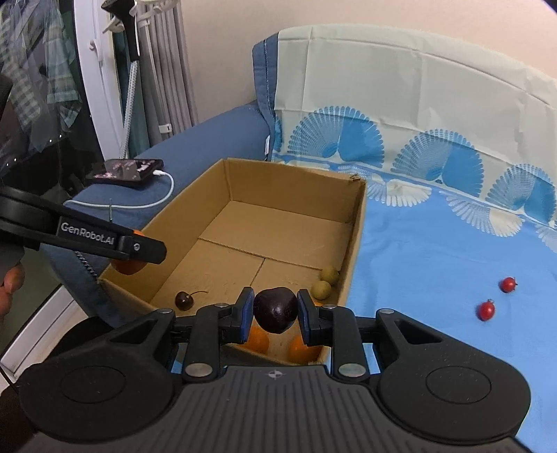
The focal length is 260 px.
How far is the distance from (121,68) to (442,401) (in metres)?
1.10

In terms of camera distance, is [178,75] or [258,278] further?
[178,75]

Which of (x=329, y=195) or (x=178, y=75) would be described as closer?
(x=329, y=195)

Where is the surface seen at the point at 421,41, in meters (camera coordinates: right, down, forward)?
(0.371, -0.493, 0.453)

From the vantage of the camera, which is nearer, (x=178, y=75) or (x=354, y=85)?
(x=354, y=85)

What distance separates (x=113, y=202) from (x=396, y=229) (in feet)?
1.76

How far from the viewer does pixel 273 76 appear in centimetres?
66.3

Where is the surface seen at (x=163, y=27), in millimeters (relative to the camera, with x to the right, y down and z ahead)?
(-438, -797, 699)

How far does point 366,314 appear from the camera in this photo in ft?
1.21

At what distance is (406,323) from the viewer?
0.262 feet

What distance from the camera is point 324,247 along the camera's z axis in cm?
44.7

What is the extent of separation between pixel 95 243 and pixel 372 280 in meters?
0.41

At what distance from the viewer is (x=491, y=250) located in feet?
1.41

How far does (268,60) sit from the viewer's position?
0.64 meters

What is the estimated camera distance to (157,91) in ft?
2.43

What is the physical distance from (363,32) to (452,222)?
0.54 meters

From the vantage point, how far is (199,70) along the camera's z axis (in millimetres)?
921

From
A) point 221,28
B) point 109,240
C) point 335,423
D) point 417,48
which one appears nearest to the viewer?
point 335,423

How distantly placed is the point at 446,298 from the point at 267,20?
97.0 cm

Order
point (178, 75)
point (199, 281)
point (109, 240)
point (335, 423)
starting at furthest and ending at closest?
point (178, 75)
point (199, 281)
point (109, 240)
point (335, 423)

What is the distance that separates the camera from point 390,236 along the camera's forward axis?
1.630 ft

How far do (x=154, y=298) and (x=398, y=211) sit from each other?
1.718ft

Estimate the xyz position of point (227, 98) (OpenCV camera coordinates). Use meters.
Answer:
(-0.203, -0.556, 0.963)
